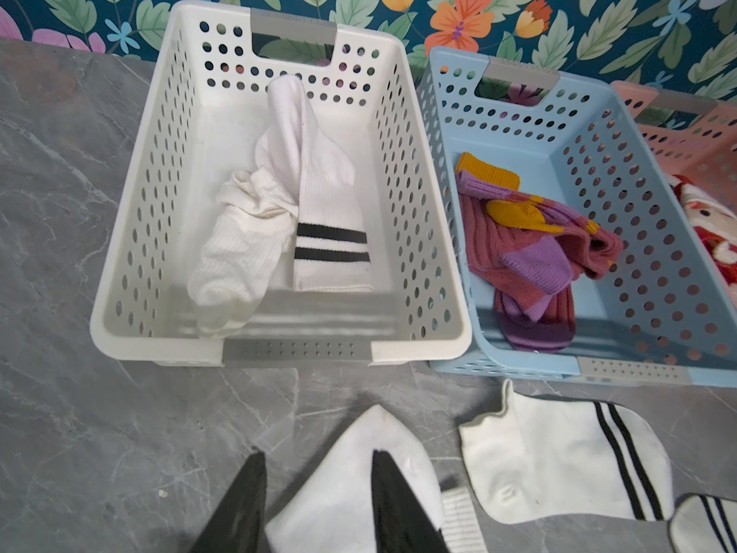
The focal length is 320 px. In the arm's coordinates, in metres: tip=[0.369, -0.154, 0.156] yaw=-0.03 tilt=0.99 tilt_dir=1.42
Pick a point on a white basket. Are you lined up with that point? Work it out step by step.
White basket: at (205, 121)
Spot straight below the gripper: (287, 473)
Error right in the image ≈ -0.102 m
Error up in the image ≈ 0.296 m
Image right, in the arm's axes = (cos(yaw), sin(yaw)) = (cos(-0.03), sin(-0.03)) = (1.000, -0.030)
Image up, in the arm's axes = (-sin(yaw), cos(yaw)) = (0.030, 1.000)
Move = error right × image right + error up × image up = -0.102 × (1.000, -0.030) + 0.296 × (0.030, 1.000) = (-0.093, 0.299) m
Goal = tip + move = (0.369, -0.154) + (-0.093, 0.299) = (0.276, 0.145) m
Distance to move = √((-0.093)² + 0.299²) = 0.313 m
Lined up (within 0.02 m)? 0.313 ≥ 0.02, so no
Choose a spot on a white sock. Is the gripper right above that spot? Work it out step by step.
White sock: at (553, 458)
Spot straight below the gripper: (287, 473)
Error right in the image ≈ 0.210 m
Error up in the image ≈ 0.009 m
Image right, in the arm's axes = (cos(yaw), sin(yaw)) = (cos(-0.03), sin(-0.03)) = (1.000, -0.030)
Image up, in the arm's axes = (-sin(yaw), cos(yaw)) = (0.030, 1.000)
Move = error right × image right + error up × image up = 0.210 × (1.000, -0.030) + 0.009 × (0.030, 1.000) = (0.210, 0.003) m
Goal = tip + move = (0.369, -0.154) + (0.210, 0.003) = (0.579, -0.151) m
Distance to move = √(0.210² + 0.003²) = 0.210 m
Lined up (within 0.02 m)? 0.210 ≥ 0.02, so no
